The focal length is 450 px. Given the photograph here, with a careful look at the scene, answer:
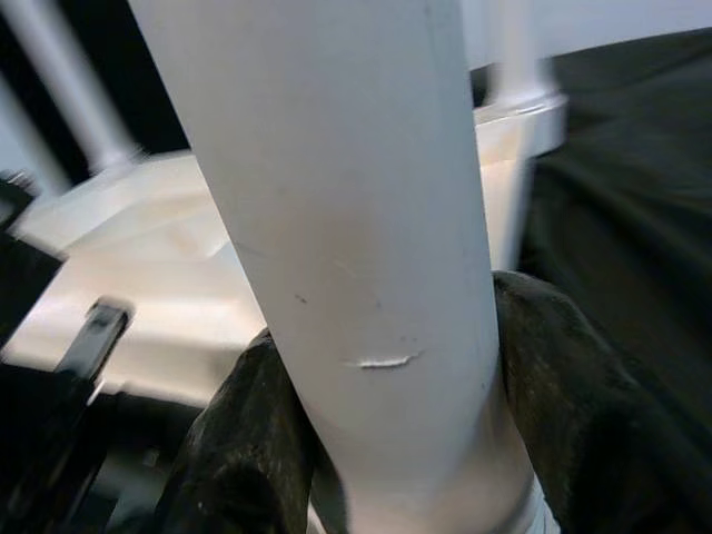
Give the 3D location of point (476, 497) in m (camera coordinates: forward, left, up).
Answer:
(0.074, -0.020, -0.039)

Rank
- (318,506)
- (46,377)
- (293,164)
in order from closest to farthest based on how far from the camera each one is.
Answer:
(293,164) < (318,506) < (46,377)

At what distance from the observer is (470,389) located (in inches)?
2.57

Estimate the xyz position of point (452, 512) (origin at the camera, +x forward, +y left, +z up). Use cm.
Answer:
(7.4, -1.6, -4.1)

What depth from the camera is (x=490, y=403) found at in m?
0.069

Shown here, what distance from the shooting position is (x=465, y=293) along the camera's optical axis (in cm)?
6.0

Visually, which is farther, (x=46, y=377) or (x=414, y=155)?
(x=46, y=377)

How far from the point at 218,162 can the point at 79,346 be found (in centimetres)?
10.9

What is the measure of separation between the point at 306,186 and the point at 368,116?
0.035ft

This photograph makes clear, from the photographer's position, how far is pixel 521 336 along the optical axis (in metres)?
0.069

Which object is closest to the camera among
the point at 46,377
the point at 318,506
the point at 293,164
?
the point at 293,164

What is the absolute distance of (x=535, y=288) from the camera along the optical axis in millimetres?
75

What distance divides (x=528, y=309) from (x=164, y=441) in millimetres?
125

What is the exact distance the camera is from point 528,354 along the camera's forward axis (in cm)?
6.7

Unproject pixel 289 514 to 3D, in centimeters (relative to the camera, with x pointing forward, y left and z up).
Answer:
(6.3, 1.0, -3.6)

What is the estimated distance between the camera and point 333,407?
65mm

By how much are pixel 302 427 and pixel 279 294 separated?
0.95 inches

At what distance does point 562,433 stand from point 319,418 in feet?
0.112

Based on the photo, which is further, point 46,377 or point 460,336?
point 46,377

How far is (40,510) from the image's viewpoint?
0.378ft

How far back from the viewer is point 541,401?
0.065 m

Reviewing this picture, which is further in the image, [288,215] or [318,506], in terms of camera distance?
[318,506]
